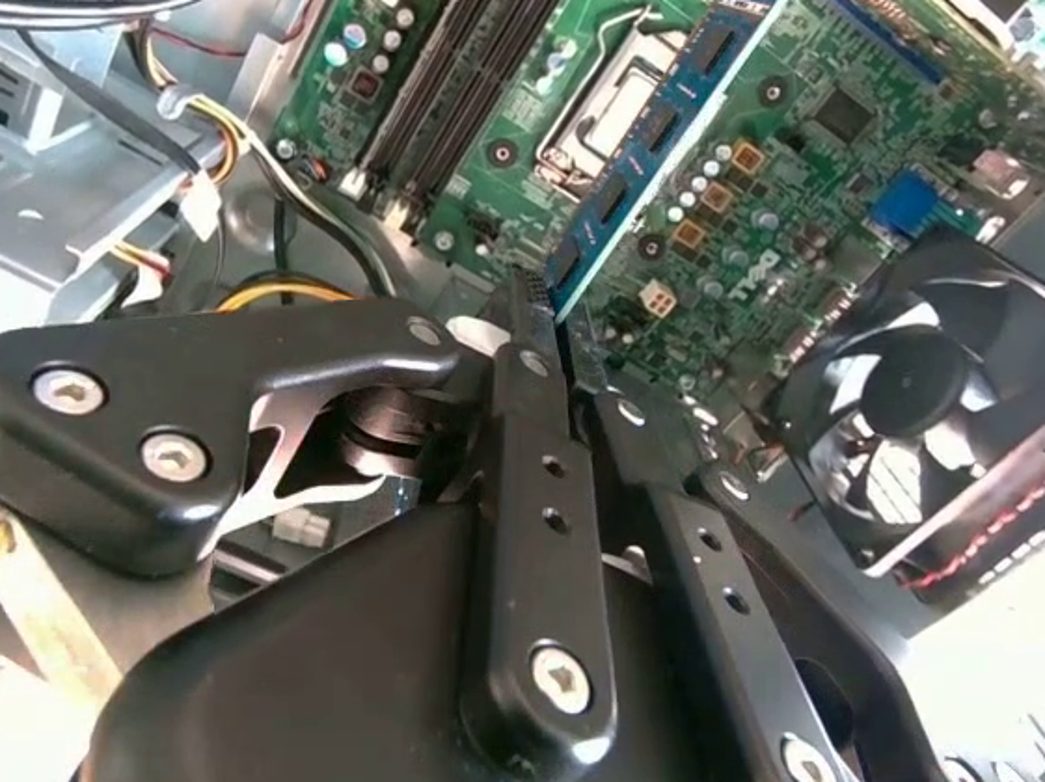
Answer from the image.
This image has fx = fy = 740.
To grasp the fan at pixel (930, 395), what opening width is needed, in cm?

9.2cm

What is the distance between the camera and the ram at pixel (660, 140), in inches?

6.0in

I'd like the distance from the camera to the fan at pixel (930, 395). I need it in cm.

22.4cm

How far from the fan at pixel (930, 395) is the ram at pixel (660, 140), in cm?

13.6cm

